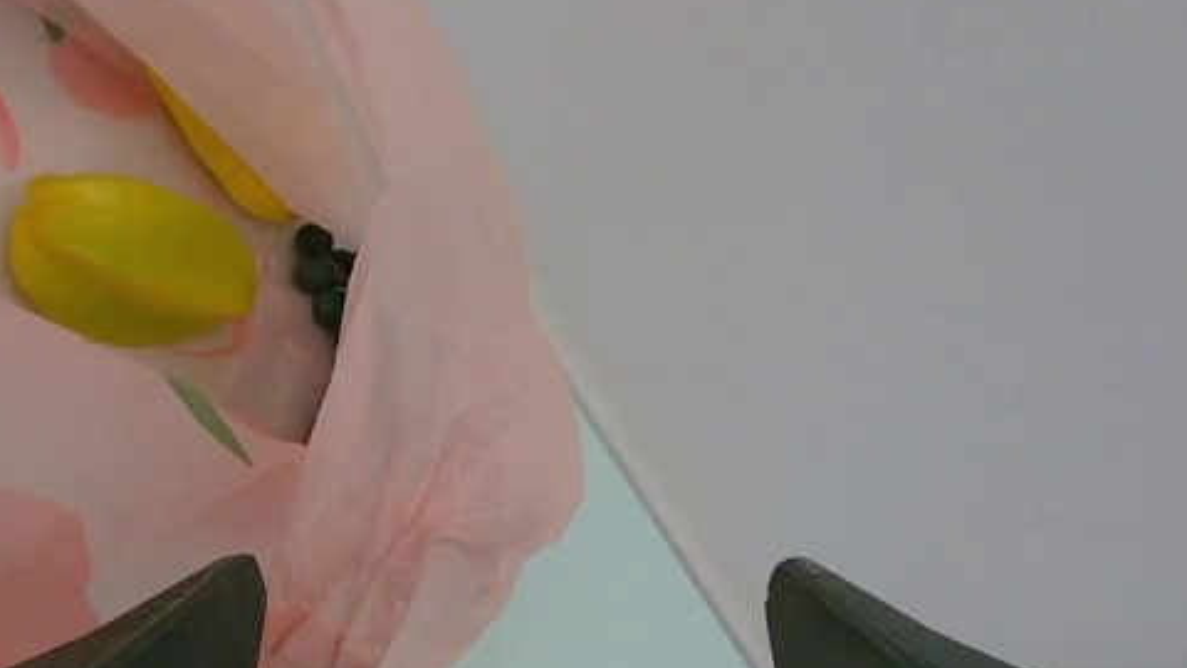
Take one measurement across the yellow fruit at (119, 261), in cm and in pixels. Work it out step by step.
Real size ≈ 8.8 cm
Opposite edges: (8, 261), (253, 261)
Size in pixels = 253 - 8 = 245 px
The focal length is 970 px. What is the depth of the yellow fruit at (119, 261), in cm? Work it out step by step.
Depth = focal length * real size / size in pixels = 970 * 8.8 / 245 = 34.8 cm
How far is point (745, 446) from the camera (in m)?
0.61
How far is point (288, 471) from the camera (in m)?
0.31
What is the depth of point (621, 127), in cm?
53.4
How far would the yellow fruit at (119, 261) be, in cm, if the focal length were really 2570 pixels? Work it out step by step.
Depth = focal length * real size / size in pixels = 2570 * 8.8 / 245 = 92.3 cm
